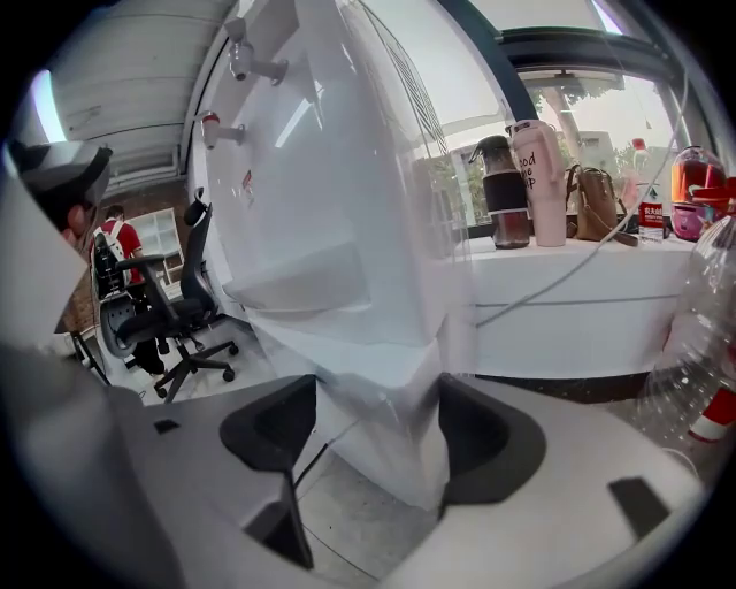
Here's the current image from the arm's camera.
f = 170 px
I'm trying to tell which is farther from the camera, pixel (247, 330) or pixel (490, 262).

pixel (247, 330)

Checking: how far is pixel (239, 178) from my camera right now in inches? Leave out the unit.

6.4

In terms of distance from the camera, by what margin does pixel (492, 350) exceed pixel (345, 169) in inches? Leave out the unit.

10.2

